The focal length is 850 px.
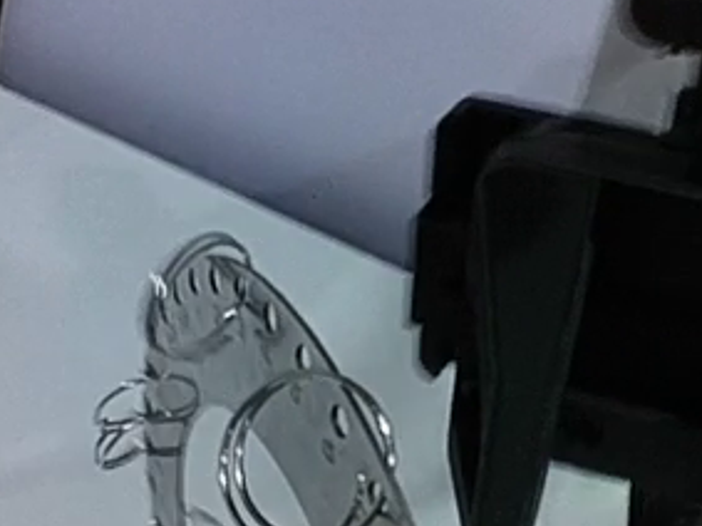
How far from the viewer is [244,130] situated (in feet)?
2.539

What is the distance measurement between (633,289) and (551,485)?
0.465 meters

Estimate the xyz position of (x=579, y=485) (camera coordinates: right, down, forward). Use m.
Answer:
(0.162, 0.159, 0.580)

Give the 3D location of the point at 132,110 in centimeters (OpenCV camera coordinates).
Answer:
(-21.2, -14.7, 80.0)

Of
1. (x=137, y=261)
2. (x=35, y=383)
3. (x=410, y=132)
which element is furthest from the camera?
(x=410, y=132)

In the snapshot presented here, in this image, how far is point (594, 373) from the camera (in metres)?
0.153

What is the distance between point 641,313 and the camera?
0.466 ft

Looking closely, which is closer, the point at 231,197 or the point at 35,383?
the point at 35,383

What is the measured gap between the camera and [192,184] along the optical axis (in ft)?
2.422

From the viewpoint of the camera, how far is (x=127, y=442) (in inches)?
19.29

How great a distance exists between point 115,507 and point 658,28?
0.412 meters

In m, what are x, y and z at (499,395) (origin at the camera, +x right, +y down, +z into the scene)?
(0.020, 0.018, 0.113)

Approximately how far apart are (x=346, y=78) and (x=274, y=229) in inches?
5.62

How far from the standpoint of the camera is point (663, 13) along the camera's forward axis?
119mm

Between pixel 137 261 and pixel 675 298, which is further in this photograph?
pixel 137 261

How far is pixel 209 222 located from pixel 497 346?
600mm

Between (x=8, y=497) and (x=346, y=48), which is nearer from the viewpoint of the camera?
(x=8, y=497)

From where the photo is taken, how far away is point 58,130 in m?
0.744

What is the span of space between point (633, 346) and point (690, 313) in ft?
0.042

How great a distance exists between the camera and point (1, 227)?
2.003ft

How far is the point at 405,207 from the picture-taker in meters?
0.762

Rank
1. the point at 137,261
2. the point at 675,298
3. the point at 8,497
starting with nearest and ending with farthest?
1. the point at 675,298
2. the point at 8,497
3. the point at 137,261
